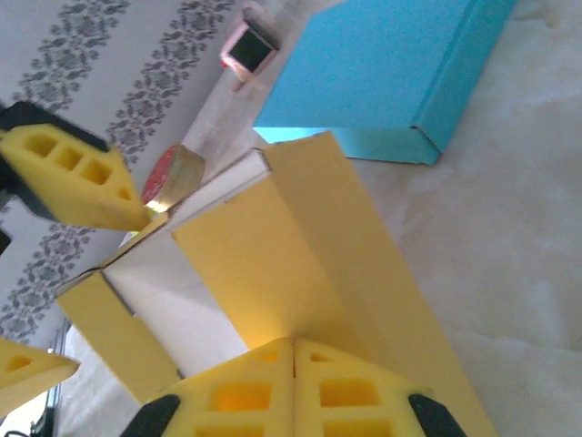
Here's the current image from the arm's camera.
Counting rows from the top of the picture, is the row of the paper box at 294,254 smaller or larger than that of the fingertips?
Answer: smaller
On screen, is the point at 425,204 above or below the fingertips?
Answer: above
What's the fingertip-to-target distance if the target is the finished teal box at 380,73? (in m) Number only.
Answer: 0.197
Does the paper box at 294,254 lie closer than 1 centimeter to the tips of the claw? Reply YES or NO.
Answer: NO
